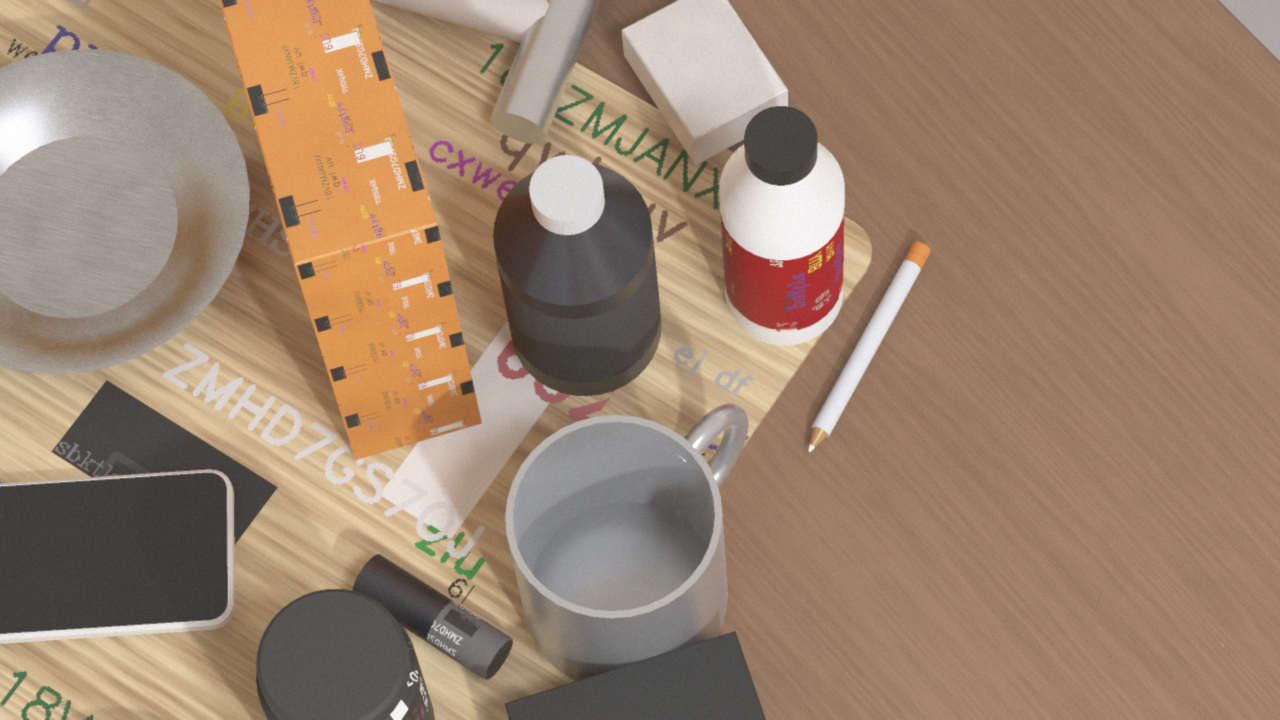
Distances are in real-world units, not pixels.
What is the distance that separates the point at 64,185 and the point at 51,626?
213mm

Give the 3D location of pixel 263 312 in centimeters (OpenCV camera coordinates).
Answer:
(-16.8, -2.1, 162.7)

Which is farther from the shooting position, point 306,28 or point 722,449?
point 722,449

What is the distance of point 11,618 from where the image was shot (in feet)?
5.138

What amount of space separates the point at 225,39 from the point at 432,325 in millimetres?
254

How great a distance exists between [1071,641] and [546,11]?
371 millimetres

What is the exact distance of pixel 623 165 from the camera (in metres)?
1.648

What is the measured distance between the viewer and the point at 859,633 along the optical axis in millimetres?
1558

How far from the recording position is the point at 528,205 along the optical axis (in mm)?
1509

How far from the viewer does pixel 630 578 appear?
156.5cm

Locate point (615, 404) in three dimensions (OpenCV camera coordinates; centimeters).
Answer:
(-1.1, 2.0, 160.2)

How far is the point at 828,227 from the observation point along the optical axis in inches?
59.74

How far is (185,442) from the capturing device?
160.4 cm

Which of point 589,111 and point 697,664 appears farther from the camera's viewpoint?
point 589,111

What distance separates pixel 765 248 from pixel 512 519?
0.157m

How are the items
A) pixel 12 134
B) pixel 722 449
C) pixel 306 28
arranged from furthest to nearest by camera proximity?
pixel 12 134 > pixel 722 449 > pixel 306 28

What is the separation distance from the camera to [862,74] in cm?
166.4
